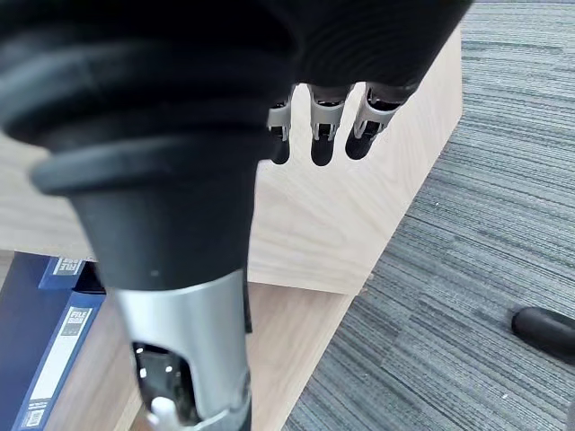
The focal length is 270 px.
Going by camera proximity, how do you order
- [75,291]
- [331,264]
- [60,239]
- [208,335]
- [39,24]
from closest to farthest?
1. [39,24]
2. [208,335]
3. [60,239]
4. [75,291]
5. [331,264]

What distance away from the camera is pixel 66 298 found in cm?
30.0

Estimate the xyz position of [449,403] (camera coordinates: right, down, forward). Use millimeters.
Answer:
(315, 330, 500)

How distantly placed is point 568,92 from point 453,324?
506 millimetres

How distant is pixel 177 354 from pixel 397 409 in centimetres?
64.1

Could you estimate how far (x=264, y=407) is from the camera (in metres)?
0.628

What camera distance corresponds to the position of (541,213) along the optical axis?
49.4 centimetres

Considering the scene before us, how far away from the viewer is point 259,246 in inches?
11.08

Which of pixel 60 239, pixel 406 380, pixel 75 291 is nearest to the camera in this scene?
pixel 60 239

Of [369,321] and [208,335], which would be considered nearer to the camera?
[208,335]

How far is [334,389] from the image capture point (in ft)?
2.021

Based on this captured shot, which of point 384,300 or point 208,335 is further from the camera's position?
point 384,300

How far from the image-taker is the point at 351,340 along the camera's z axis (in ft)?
2.045

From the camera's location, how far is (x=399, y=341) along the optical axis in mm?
571

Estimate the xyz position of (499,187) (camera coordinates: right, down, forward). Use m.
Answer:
(0.441, -0.077, 0.541)

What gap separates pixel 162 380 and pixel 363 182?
380 mm

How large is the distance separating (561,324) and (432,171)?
0.359 m

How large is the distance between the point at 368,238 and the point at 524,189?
12.36 inches

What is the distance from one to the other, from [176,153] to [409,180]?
58.6 cm

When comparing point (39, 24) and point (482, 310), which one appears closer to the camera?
point (39, 24)

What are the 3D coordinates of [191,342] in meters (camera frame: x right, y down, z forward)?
(-0.020, 0.027, 0.062)

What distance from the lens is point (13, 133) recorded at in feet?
0.176

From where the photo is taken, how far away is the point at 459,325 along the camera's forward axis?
522 mm
